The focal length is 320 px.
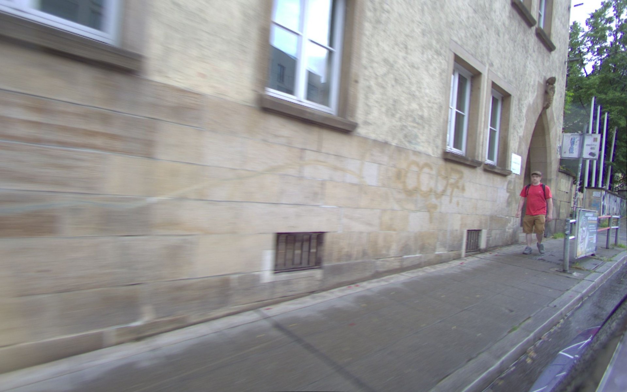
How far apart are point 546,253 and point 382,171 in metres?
4.99

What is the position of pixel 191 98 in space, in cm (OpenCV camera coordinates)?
(-104, -79, 286)

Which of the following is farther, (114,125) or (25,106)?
(114,125)

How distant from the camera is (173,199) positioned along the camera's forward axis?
280 centimetres

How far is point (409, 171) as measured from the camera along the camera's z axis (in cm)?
505

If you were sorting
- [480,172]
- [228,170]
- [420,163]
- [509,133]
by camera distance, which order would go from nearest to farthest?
[228,170] → [420,163] → [480,172] → [509,133]

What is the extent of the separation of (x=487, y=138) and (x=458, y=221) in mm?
1965

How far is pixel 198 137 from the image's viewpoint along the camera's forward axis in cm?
292

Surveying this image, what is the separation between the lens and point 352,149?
13.8 feet

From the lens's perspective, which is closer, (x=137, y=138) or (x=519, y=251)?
(x=137, y=138)

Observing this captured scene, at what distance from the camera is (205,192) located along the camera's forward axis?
298 centimetres

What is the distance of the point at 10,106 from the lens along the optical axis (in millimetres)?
2099

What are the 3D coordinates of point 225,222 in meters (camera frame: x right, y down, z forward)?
(-0.80, 0.28, 3.12)

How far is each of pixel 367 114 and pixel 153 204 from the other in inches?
114

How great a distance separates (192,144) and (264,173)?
786 millimetres

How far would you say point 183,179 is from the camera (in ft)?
9.34

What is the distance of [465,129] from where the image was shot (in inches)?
265

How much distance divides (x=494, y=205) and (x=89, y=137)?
7.53 m

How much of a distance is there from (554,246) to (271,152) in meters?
8.27

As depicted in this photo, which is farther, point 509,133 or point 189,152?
point 509,133

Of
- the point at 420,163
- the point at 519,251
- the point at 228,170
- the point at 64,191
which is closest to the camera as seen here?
the point at 64,191

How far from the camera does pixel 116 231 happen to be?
253 centimetres

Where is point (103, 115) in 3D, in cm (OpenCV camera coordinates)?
(-155, -56, 243)
